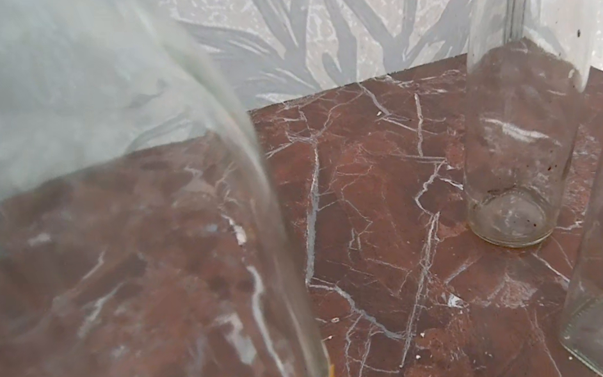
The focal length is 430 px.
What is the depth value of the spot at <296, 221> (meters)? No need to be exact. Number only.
0.37
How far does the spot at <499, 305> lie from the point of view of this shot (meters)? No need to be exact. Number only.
0.26
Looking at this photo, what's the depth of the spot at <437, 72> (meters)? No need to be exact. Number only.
0.57
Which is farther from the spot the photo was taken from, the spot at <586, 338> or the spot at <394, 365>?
spot at <394, 365>
